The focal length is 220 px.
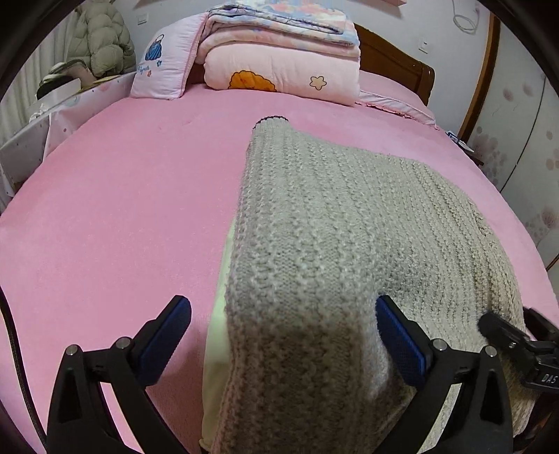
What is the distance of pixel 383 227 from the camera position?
0.135 metres

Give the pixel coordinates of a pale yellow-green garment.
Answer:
[217, 314]

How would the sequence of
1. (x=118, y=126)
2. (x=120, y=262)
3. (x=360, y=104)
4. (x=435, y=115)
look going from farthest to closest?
(x=435, y=115) → (x=360, y=104) → (x=118, y=126) → (x=120, y=262)

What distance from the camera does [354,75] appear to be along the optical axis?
0.623 metres

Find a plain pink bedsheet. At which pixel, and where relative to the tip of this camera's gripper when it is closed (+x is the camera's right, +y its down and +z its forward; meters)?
(115, 209), offset (-0.195, -0.070, 0.071)

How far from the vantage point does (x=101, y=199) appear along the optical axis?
8.25 inches

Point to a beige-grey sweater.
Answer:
(335, 238)

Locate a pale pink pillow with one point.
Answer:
(164, 66)

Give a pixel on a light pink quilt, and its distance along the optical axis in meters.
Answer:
[287, 66], 0.603 meters

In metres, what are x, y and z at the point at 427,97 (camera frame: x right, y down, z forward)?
(1.050, -1.001, 1.016)

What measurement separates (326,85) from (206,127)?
21.54 inches

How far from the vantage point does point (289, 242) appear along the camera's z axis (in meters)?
0.113

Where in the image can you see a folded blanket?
(279, 17)

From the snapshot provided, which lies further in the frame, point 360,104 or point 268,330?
point 360,104

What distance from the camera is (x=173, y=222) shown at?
0.659ft

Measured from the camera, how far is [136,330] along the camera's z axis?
0.124 metres

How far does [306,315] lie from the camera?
0.294 feet

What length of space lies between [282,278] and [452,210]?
18.1 centimetres

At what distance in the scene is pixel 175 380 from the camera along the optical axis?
0.105 meters

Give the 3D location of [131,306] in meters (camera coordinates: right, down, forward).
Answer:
(-0.117, 0.054, 0.135)

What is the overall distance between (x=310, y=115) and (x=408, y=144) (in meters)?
0.319

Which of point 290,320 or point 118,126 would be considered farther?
point 118,126

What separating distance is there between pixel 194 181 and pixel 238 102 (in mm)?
440
